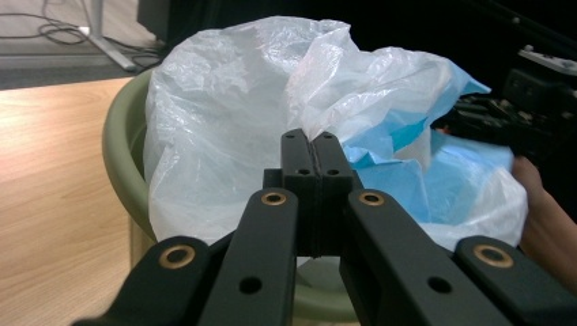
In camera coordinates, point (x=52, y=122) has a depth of 385 millimetres.
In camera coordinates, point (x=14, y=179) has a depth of 306 millimetres.
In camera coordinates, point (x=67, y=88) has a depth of 447 millimetres.
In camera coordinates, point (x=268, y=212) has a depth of 72 millimetres.
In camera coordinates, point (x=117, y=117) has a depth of 143 millimetres.
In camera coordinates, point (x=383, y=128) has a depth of 136 millimetres.
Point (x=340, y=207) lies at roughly 89 millimetres from the camera.
